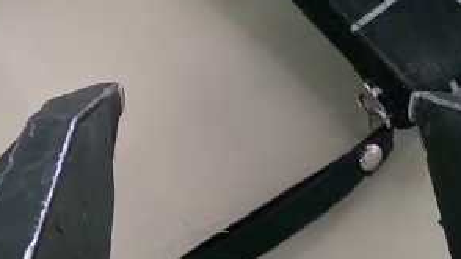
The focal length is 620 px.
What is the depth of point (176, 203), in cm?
17.9
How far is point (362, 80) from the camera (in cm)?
19.0
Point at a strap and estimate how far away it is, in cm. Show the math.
Location: (276, 211)
Edge pixels: (280, 195), (301, 228)
Size in the image = √((301 - 280)² + (228 - 195)²) = 39 px
Physical size ≈ 1.0 cm
Depth = focal length × physical size / size in the image = 620 × 1.0 / 39 = 15.9 cm
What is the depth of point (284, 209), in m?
0.17
